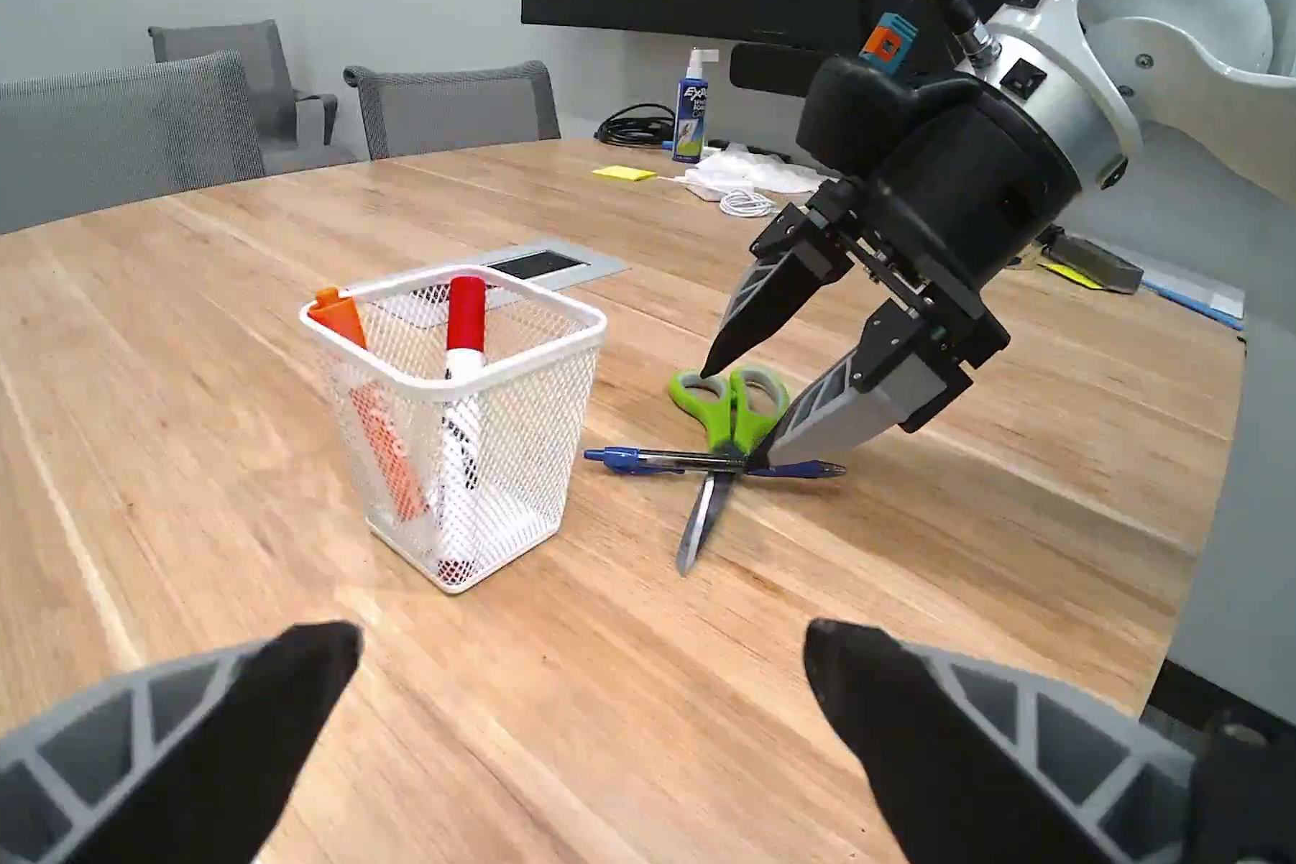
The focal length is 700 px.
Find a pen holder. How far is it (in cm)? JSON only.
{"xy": [461, 463], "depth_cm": 25.4}
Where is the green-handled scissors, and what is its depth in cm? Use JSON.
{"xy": [717, 404], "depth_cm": 43.6}
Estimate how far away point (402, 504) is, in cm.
28.5
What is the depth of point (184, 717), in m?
0.075
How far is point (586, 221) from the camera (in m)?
0.829
